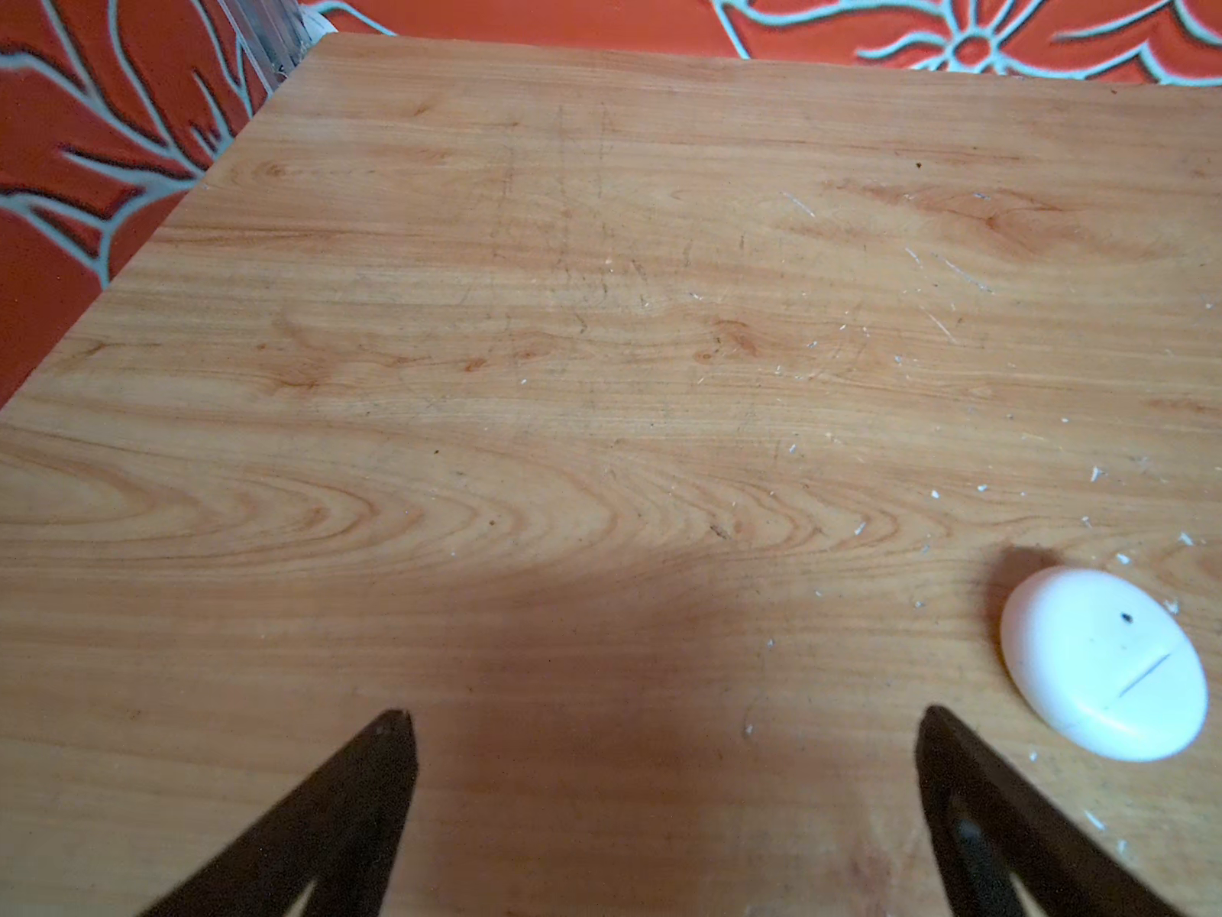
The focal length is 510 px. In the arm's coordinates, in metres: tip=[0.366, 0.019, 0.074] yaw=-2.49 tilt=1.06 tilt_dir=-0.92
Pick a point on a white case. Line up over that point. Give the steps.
White case: pixel (1102, 663)
Where the gripper would land: (656, 765)
Offset right in the image ≈ 0.124 m
Offset up in the image ≈ 0.021 m
Image right, in the arm's axes = (cos(yaw), sin(yaw)) = (cos(-2.49), sin(-2.49)) = (-0.795, -0.606)
Image up, in the arm's axes = (-sin(yaw), cos(yaw)) = (0.606, -0.795)
Move = offset right × image right + offset up × image up = 0.124 × (-0.795, -0.606) + 0.021 × (0.606, -0.795) = (-0.086, -0.092) m
Goal = tip + move = (0.366, 0.019) + (-0.086, -0.092) = (0.280, -0.073) m
Distance to move = √((-0.086)² + (-0.092)²) = 0.126 m
Lined up before the move (within 0.02 m)? 0.126 ≥ 0.02, so no
